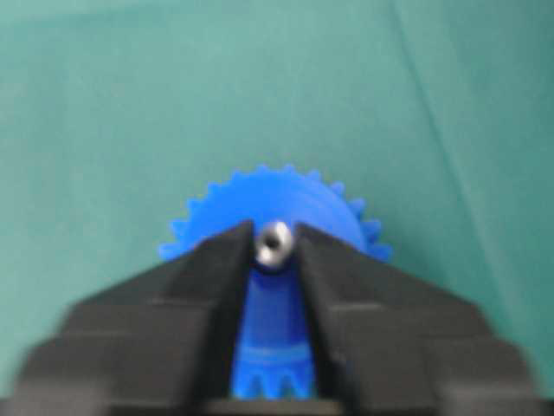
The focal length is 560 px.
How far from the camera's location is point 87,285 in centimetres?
21.6

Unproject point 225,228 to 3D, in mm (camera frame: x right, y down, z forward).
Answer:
(-12, 3, 138)

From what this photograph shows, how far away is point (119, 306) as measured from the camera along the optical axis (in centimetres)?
9.4

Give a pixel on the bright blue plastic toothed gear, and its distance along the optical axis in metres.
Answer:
(277, 208), 0.176 metres

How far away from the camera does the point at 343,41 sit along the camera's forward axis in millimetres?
260

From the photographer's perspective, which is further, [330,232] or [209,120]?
[209,120]

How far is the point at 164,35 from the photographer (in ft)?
0.869

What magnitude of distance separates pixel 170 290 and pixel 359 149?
0.151 m

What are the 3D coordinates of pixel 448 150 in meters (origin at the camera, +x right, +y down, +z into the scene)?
(0.073, -0.027, 0.234)

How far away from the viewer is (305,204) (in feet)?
0.581

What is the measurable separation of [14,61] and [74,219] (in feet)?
0.296

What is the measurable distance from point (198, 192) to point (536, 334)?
138mm

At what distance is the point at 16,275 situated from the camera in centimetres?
21.9

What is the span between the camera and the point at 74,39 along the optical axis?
26.6 centimetres

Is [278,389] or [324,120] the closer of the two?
[278,389]

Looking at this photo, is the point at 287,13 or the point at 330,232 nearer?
the point at 330,232

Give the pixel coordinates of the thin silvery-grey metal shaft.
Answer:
(274,242)

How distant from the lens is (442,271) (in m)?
0.213

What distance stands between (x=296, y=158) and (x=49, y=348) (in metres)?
0.166
